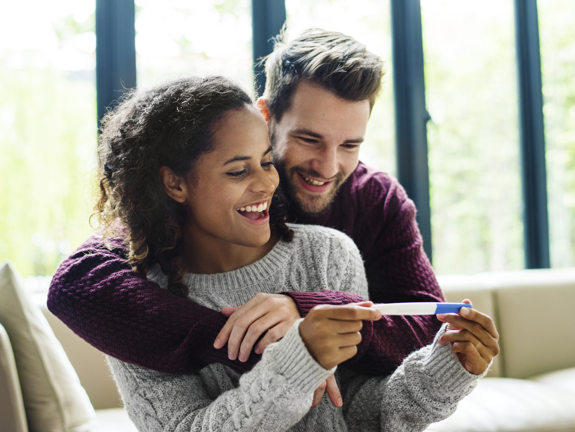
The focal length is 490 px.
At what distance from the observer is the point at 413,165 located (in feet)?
8.32

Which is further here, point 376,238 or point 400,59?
point 400,59

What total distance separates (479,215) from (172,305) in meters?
2.25

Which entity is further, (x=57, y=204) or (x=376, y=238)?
(x=57, y=204)

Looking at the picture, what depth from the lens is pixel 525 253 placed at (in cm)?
282

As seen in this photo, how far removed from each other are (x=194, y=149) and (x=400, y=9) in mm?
1894

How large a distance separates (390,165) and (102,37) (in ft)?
4.97

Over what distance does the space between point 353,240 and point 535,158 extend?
5.87 feet

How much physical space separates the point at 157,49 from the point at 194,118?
4.56 feet

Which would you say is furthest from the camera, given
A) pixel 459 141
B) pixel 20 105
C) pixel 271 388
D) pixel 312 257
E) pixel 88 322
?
pixel 459 141

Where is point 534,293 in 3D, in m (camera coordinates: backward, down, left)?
(-2.15, 0.34, -1.09)

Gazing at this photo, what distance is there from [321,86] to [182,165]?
1.65 feet

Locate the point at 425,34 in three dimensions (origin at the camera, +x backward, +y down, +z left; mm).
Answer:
(-2618, -968, -734)

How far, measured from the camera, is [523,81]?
2.76 meters

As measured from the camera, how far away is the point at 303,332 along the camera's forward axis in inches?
30.8

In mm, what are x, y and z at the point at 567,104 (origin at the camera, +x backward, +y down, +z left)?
(-2839, -646, -1624)

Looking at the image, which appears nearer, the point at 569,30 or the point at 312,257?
the point at 312,257

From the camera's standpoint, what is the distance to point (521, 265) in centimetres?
285

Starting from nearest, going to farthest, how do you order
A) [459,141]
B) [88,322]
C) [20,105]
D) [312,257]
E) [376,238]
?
[88,322] → [312,257] → [376,238] → [20,105] → [459,141]

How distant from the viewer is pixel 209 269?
1201mm

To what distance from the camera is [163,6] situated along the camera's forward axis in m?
2.30

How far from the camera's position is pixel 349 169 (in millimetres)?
1472

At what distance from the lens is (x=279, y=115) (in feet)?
4.87
